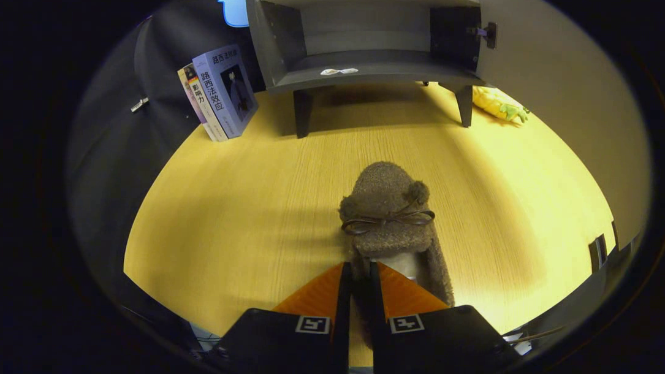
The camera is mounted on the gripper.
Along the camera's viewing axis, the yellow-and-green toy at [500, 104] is 28.2 cm out.
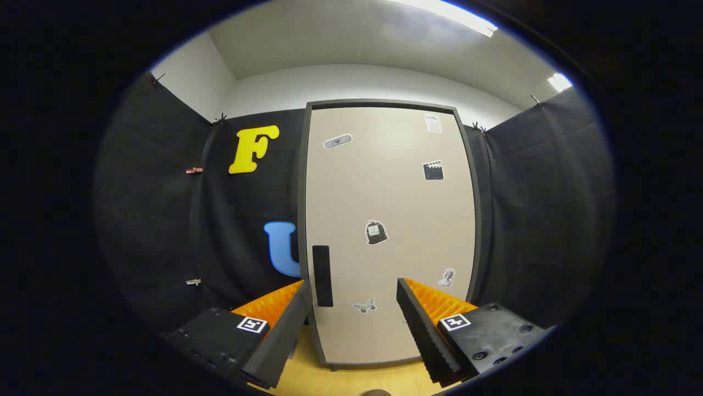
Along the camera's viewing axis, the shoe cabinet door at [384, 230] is 30.7 cm out.
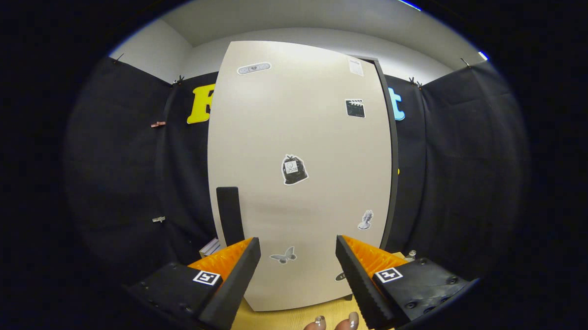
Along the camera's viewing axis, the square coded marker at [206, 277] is 5.8 cm out.
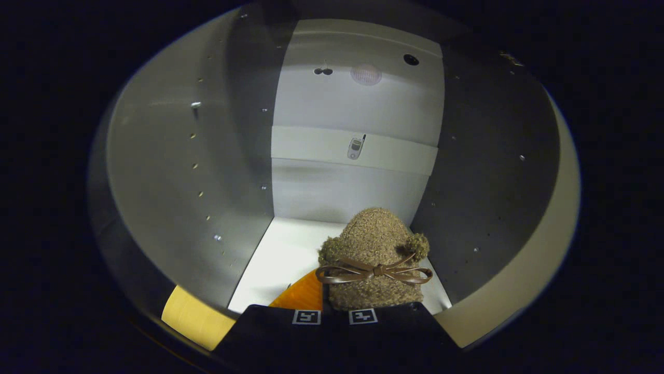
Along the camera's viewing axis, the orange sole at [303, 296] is 8.8 cm out.
